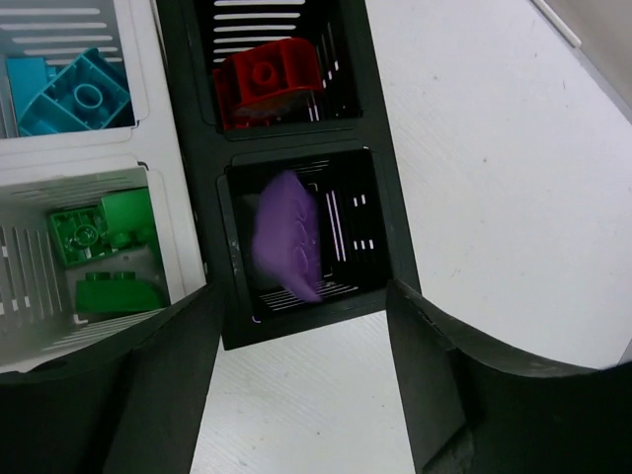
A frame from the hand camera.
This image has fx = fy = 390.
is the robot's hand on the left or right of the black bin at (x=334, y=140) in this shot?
left
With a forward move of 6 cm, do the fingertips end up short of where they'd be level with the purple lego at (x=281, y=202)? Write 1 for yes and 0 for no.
1
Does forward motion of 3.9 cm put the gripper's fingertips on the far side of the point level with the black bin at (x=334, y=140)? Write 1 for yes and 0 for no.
0
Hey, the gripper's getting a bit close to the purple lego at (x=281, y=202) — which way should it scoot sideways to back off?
right
